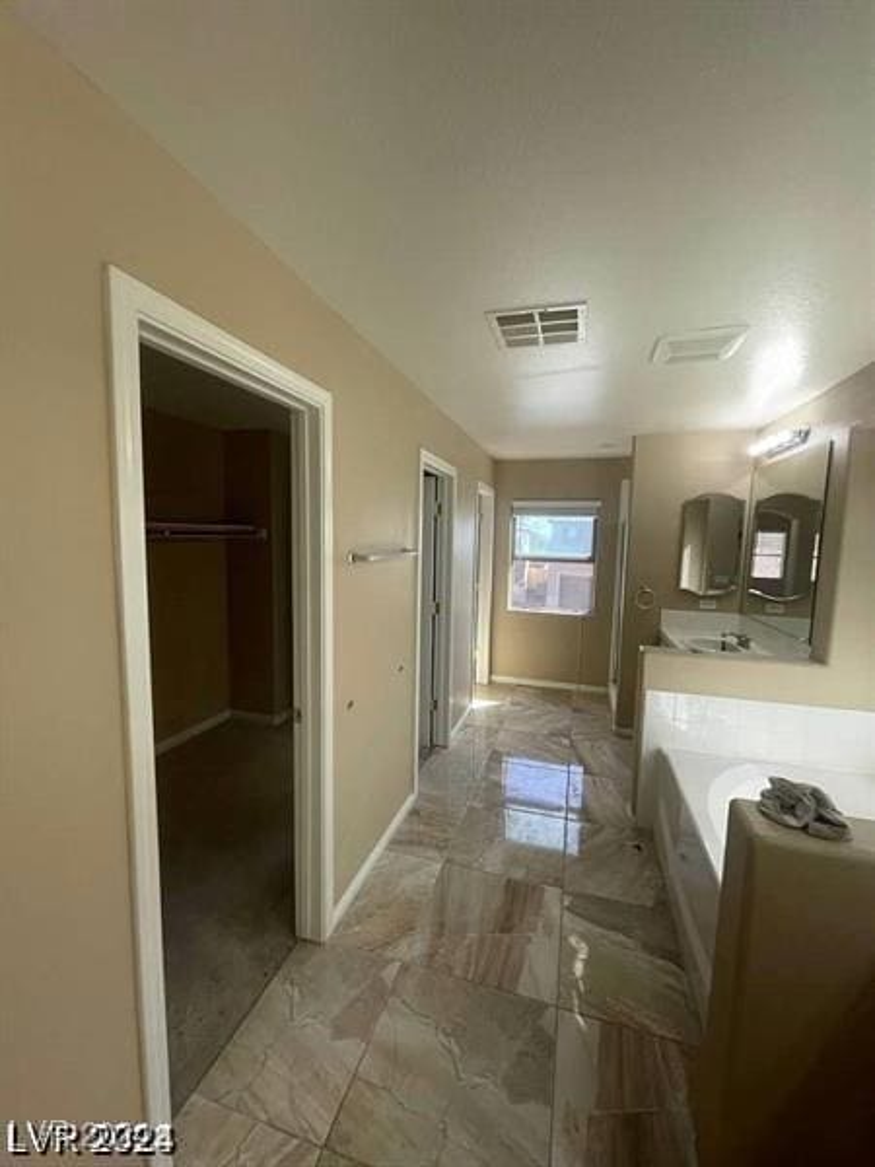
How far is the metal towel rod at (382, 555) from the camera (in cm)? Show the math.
Edges: (346, 558), (418, 553)
True size ~ 32.3 cm
Size in pixels = sqrt((418 - 346)**2 + (558 - 553)**2) = 72 px
Focal length ~ 490 px
Distance from the camera = focal length * true size / size in pixels = 490 * 32.3 / 72 = 219.8 cm
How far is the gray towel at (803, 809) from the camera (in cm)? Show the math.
Edges: (757, 799), (850, 829)
True size ~ 21.5 cm
Size in pixels = sqrt((850 - 757)**2 + (829 - 799)**2) = 98 px
Distance from the camera = focal length * true size / size in pixels = 490 * 21.5 / 98 = 107.5 cm
